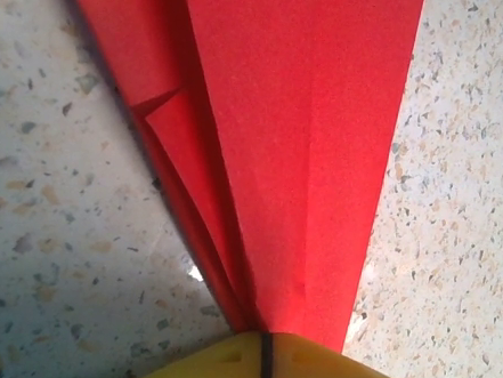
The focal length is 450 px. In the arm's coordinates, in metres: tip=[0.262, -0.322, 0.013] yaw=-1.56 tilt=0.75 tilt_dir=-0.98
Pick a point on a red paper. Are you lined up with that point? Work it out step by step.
Red paper: pixel (295, 94)
Where the gripper would land if it went straight down: (257, 353)
Gap right in the image ≈ 0.006 m
Gap up in the image ≈ 0.055 m
Image right, in the arm's axes = (cos(yaw), sin(yaw)) = (cos(-1.56), sin(-1.56)) = (0.011, -1.000)
Image up, in the arm's axes = (-sin(yaw), cos(yaw)) = (1.000, 0.011)
Move = gap right × image right + gap up × image up = 0.006 × (0.011, -1.000) + 0.055 × (1.000, 0.011) = (0.055, -0.005) m
Target = tip + move = (0.262, -0.322) + (0.055, -0.005) = (0.317, -0.327) m
Distance to move = √(0.055² + (-0.005)²) = 0.055 m
Lined up (within 0.02 m)? 0.055 ≥ 0.02, so no
